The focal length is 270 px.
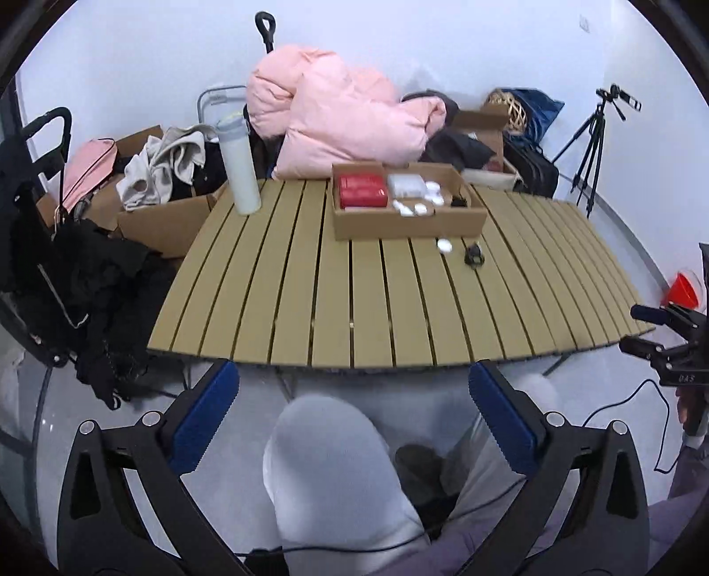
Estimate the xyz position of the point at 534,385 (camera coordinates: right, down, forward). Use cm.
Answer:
(26.1, 14.6, 30.7)

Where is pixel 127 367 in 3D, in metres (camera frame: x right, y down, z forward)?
(-0.612, 0.230, 0.530)

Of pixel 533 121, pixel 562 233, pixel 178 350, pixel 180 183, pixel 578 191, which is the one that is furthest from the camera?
pixel 578 191

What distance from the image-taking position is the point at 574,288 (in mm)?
459

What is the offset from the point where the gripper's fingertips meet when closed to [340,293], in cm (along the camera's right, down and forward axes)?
(-1.8, -1.7, 31.5)

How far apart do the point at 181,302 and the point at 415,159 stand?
672 mm

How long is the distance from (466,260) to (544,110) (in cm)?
99.7

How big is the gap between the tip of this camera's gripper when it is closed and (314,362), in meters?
0.252

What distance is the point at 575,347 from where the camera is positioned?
0.367 meters

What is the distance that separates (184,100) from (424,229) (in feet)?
3.955

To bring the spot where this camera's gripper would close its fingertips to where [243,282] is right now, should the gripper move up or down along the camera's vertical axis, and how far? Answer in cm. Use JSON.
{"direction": "up", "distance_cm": 3.6}

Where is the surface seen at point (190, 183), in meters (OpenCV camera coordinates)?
(-0.465, -0.286, 0.650)

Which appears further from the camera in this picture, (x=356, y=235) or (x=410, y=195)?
(x=410, y=195)

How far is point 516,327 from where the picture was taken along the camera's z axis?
1.316ft

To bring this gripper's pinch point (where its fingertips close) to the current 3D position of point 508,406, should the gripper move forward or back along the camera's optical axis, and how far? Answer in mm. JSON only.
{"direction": "back", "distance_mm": 60}

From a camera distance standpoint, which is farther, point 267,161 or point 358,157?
point 267,161

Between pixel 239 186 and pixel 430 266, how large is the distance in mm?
431

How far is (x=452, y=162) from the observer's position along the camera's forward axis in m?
0.704

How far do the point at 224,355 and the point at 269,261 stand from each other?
0.654ft

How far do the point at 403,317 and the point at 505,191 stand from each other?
1.948 ft

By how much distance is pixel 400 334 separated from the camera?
397 millimetres

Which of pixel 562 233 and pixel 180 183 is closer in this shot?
pixel 562 233

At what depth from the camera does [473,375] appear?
98 mm

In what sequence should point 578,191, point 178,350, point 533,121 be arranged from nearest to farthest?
point 178,350
point 533,121
point 578,191

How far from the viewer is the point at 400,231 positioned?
518 mm

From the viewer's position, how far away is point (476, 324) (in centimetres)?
40.6

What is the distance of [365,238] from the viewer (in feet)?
1.725
